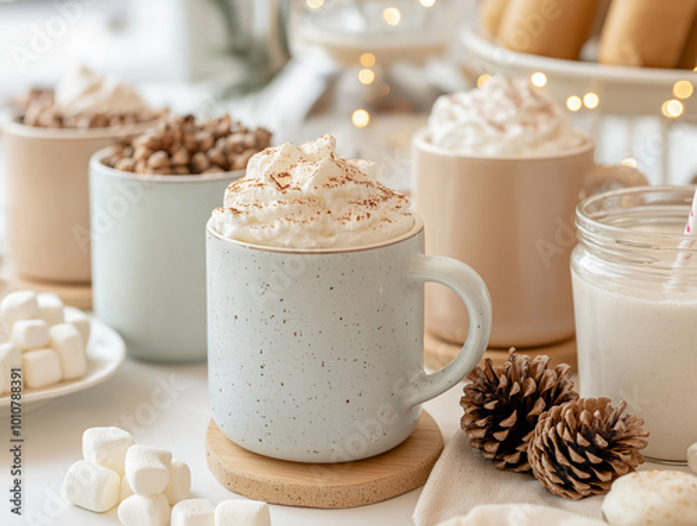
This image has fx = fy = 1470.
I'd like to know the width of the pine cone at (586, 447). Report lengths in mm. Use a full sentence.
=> A grasp on the pine cone at (586, 447) requires a jaw opening of about 48 millimetres.
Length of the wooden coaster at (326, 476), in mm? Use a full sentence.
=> In real life, the wooden coaster at (326, 476) is about 91 millimetres long.
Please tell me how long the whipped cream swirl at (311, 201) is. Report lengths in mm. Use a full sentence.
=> In real life, the whipped cream swirl at (311, 201) is about 76 millimetres long.
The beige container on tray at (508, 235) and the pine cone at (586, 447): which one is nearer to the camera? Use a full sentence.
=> Between the beige container on tray at (508, 235) and the pine cone at (586, 447), the one closer to the camera is the pine cone.
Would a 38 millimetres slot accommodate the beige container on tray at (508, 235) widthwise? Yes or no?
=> No.
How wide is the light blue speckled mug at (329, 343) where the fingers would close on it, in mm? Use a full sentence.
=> Width-wise, the light blue speckled mug at (329, 343) comes in at 87 millimetres.
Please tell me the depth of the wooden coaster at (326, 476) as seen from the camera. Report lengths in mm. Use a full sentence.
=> The wooden coaster at (326, 476) appears at a camera distance of 613 millimetres.
